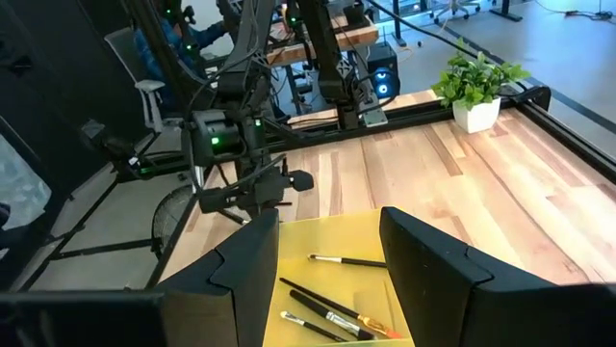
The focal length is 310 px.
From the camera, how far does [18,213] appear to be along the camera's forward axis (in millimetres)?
2087

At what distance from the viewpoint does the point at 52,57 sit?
2.538 metres

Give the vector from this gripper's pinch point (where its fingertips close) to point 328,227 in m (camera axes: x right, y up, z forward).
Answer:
(0.022, -0.065, 0.351)

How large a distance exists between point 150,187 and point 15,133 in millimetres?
994

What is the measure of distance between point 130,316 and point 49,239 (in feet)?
9.612

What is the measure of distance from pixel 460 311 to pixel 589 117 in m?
2.635

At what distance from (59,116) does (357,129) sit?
3074 millimetres

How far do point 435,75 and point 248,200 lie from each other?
304.1 centimetres

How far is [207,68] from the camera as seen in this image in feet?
5.948

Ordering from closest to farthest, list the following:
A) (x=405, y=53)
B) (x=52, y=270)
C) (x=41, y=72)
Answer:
(x=52, y=270) < (x=41, y=72) < (x=405, y=53)

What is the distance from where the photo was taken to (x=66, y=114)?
2713mm

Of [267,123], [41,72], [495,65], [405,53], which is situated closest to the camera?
[495,65]

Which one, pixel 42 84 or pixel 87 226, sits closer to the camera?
pixel 87 226

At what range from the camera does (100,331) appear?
0.037 m

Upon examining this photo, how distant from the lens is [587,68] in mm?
2495

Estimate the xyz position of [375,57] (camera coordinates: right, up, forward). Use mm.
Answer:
(517, 847, 2331)

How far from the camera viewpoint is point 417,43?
3.817 metres

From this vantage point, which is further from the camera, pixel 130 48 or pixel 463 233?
pixel 130 48

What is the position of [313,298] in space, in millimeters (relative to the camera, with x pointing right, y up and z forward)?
(9, -173, 425)

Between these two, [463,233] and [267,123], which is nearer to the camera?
[463,233]

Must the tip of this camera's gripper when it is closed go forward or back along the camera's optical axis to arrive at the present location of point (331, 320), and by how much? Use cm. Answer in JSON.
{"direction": "forward", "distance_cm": 27.8}

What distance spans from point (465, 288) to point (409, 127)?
2.323 feet

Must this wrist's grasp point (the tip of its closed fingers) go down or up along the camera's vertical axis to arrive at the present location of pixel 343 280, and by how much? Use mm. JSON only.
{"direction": "down", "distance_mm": 135}

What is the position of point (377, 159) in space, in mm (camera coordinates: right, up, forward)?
(149, 24, 658)

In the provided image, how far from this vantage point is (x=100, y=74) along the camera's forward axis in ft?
9.325

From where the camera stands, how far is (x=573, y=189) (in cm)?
47.2

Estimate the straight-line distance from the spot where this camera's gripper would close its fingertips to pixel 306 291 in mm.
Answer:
355
